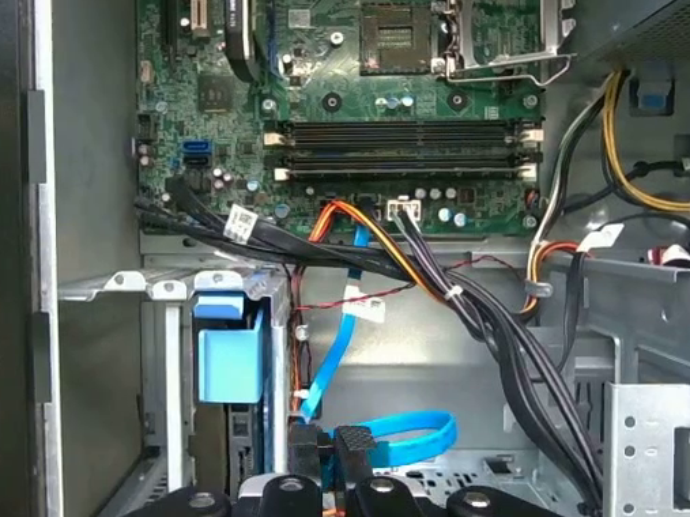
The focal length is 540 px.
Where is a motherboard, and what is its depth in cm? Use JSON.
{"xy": [302, 49], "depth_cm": 32.8}
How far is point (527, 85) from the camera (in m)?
0.319
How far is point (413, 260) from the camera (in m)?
0.278
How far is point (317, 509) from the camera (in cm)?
10.4
